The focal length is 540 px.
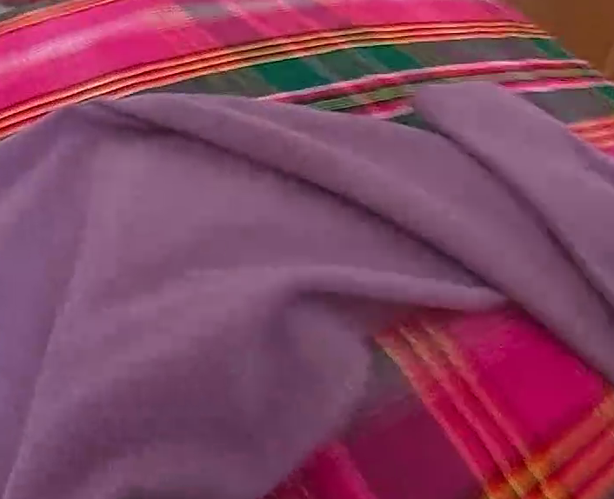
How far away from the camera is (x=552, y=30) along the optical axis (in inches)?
47.14

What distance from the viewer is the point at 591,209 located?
210mm

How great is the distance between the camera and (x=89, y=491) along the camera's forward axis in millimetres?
105

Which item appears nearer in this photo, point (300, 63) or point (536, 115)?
point (536, 115)

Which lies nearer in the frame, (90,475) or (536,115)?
(90,475)

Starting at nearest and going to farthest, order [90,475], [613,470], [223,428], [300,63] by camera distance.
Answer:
[90,475] → [223,428] → [613,470] → [300,63]

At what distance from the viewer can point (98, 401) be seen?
118 millimetres

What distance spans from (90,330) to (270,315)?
5.3cm

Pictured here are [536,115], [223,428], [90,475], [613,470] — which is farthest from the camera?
[536,115]

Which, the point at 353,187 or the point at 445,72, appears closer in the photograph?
the point at 353,187

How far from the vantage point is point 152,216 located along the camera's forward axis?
180 millimetres

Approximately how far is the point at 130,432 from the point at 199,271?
2.34 inches

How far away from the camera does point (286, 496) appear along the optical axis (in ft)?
0.454

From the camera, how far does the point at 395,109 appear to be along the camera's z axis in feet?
0.940

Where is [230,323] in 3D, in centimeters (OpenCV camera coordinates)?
(-2.1, 2.1, 14.8)

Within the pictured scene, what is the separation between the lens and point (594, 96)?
0.370 m

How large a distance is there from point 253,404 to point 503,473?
0.085m

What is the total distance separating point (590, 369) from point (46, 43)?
35.3 cm

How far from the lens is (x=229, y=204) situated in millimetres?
191

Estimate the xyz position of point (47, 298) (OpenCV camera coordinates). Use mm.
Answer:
(-83, 13, 158)

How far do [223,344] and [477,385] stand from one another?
0.090 meters

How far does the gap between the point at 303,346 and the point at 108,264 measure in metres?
0.066

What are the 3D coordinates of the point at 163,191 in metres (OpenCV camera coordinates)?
(-0.051, -0.022, 0.192)
